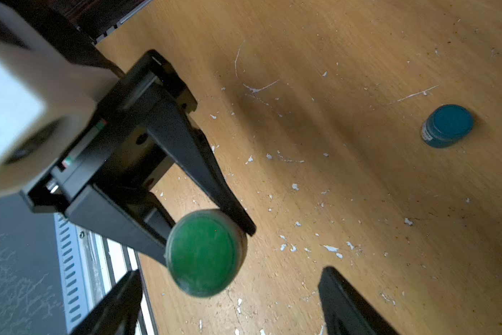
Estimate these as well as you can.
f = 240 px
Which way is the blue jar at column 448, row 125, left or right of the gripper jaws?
Measured against the claw, the blue jar at column 448, row 125 lies right.
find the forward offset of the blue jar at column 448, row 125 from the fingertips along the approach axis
Moving straight along its axis, the tool tip reaches the level of the blue jar at column 448, row 125 after 6.1 inches.
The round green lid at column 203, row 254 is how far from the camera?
The camera is separated from the round green lid at column 203, row 254 by 3.9 inches.
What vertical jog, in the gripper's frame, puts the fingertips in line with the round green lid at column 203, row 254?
Aligning the fingers with the round green lid at column 203, row 254, as seen in the wrist camera, takes a vertical move of 0.3 inches up.
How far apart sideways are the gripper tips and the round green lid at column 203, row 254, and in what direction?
The lateral offset of the round green lid at column 203, row 254 from the gripper fingertips is 0.3 inches left.
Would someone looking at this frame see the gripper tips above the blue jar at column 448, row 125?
No.
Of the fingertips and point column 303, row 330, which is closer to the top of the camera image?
The fingertips are nearer the top of the camera image than point column 303, row 330.
